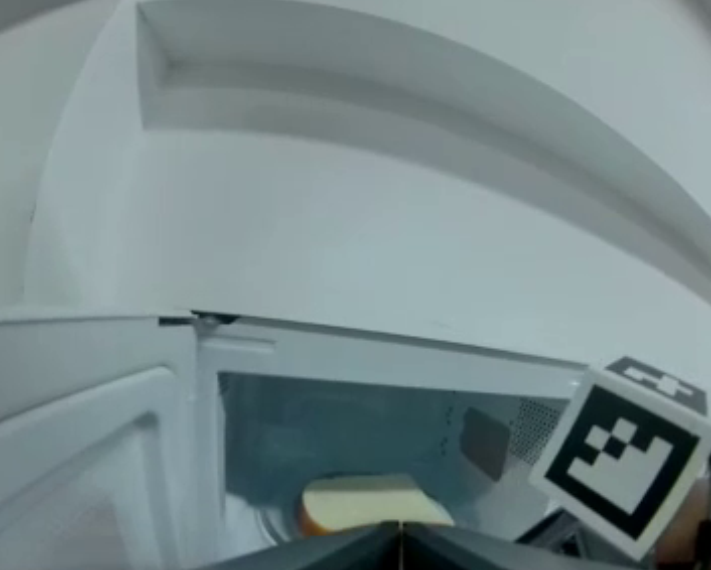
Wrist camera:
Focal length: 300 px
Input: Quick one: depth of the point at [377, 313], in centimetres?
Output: approximately 52.9 cm
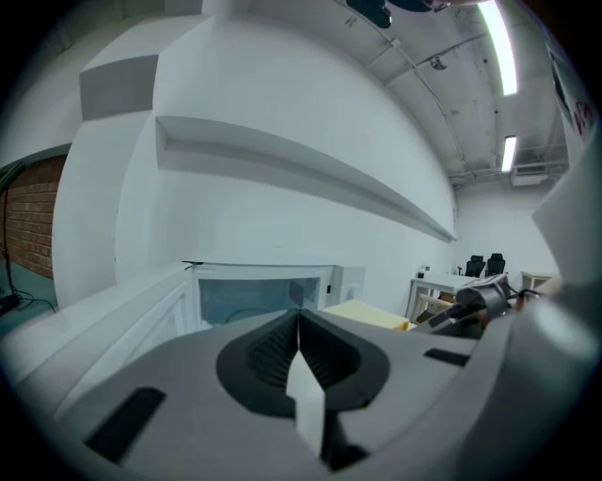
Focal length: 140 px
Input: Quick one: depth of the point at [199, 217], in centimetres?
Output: approximately 49.9 cm
